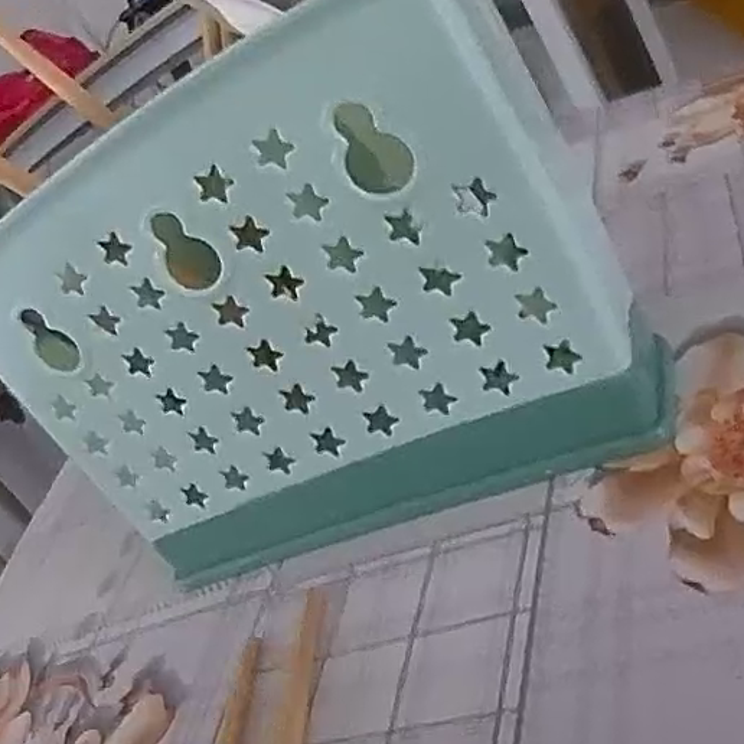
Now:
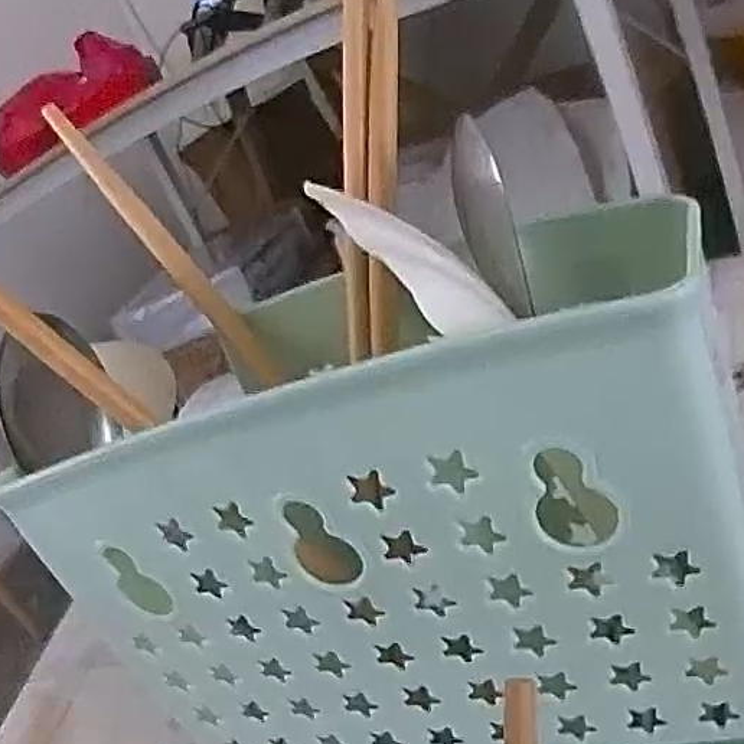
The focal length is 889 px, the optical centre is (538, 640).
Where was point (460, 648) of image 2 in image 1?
[318, 331]
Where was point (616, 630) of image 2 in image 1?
[444, 278]
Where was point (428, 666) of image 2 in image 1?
[296, 360]
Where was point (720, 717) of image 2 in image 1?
[564, 360]
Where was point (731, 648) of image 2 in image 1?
[553, 277]
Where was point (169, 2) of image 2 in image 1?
[111, 4]
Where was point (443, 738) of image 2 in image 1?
[326, 443]
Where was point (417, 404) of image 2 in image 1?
[234, 97]
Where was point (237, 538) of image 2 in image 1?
[120, 267]
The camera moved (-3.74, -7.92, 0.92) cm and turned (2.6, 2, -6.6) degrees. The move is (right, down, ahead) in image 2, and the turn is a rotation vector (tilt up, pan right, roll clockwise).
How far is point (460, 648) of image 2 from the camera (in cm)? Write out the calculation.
Same point in image 1: (318, 331)
Lens distortion: too large to triangulate
Depth ≈ 21.1 cm
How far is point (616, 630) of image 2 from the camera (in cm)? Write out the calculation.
Same point in image 1: (444, 278)
Lens distortion: too large to triangulate
Depth ≈ 19.7 cm
